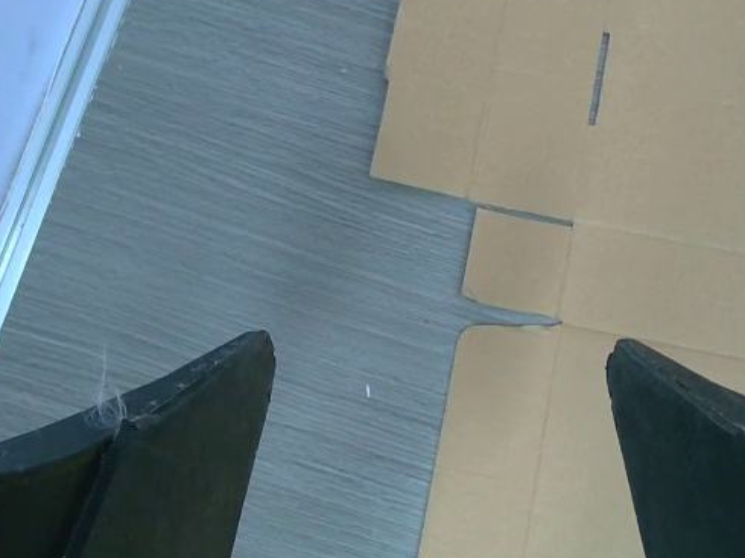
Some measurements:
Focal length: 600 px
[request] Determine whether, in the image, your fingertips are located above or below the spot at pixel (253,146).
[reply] below
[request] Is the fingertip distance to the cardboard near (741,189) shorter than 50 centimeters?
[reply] yep
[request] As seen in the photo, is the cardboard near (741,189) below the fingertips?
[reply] nope
